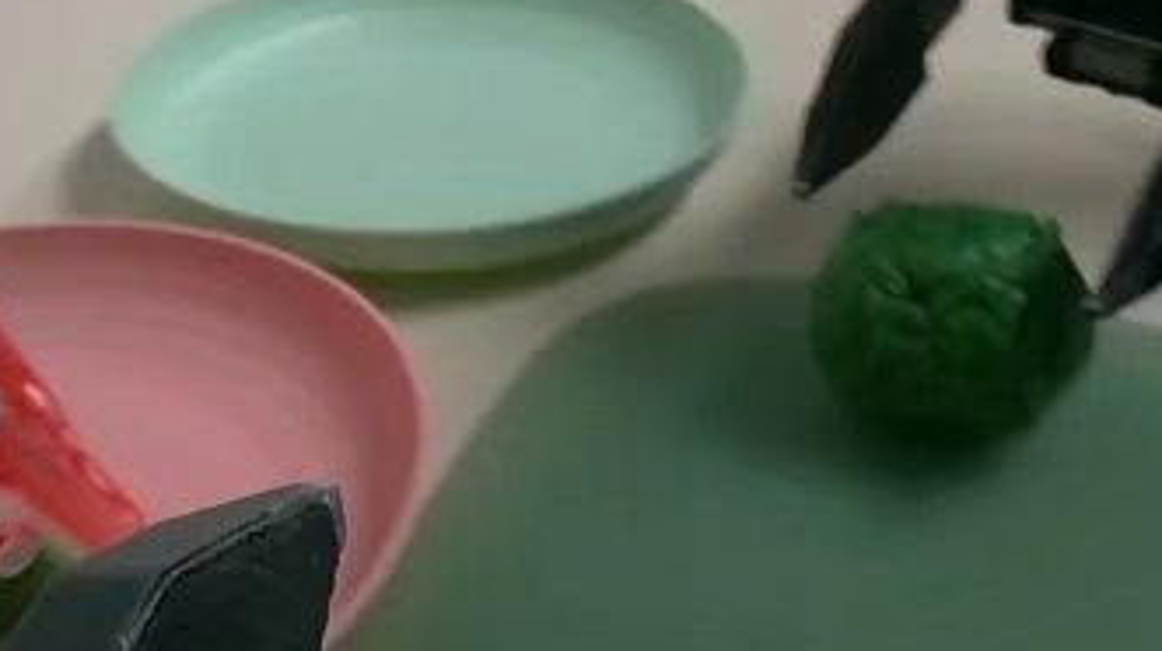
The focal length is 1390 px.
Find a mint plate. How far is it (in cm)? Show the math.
Location: (435, 99)
Edges: (110, 117), (736, 117)
Apparent span = 736 - 110 = 626 px
Real span ≈ 18.6 cm
Distance = focal length * real span / apparent span = 1390 * 18.6 / 626 = 41.3 cm
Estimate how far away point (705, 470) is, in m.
0.304
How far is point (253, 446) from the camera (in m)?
0.306
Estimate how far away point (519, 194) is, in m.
0.394
